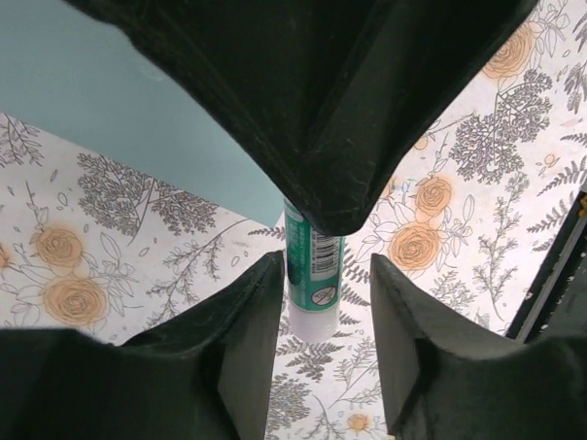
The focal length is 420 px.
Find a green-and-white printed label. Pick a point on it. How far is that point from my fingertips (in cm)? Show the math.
Where the fingertips would meet: pixel (324, 264), depth ≈ 14.9 cm
Green-and-white printed label: pixel (312, 250), depth ≈ 12.8 cm
Forward = object depth - fingertip depth = 12.8 - 14.9 = -2.1 cm
Right of the fingertips ≈ -0.3 cm
Down from the fingertips ≈ -0.7 cm
Distance = sqrt(forward^2 + right^2 + down^2) = sqrt((-2.1)^2 + (-0.3)^2 + (-0.7)^2) = 2.2 cm
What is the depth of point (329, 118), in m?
0.089
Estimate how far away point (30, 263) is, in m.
0.264
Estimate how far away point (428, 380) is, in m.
0.062
